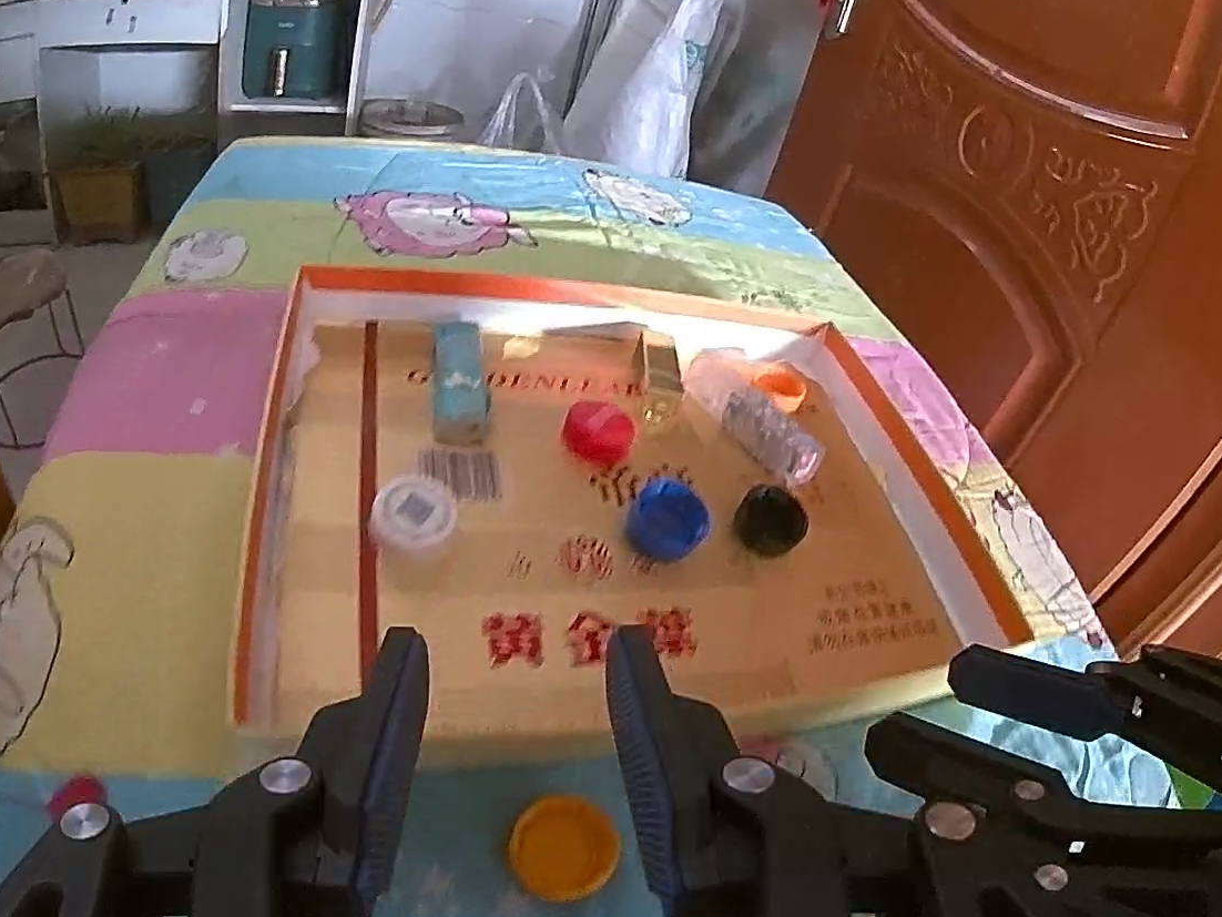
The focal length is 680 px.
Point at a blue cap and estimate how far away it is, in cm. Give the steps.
Position in the image: (669, 519)
Endpoints: (638, 493), (694, 550)
Span in the image = √((694 - 638)² + (550 - 493)²) = 80 px
Real span ≈ 3.0 cm
Depth = focal length × real span / span in the image = 680 × 3.0 / 80 = 25.5 cm
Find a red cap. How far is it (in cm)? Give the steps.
Position in the image: (599, 430)
Endpoints: (563, 421), (633, 444)
Span in the image = √((633 - 563)² + (444 - 421)²) = 74 px
Real span ≈ 3.0 cm
Depth = focal length × real span / span in the image = 680 × 3.0 / 74 = 27.6 cm
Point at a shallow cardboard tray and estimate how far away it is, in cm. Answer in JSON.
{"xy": [918, 495], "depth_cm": 29.7}
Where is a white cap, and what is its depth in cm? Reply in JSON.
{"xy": [414, 513], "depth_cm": 22.7}
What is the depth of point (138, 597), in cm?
19.9
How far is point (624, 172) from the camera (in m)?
0.587
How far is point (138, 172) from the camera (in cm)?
141.6
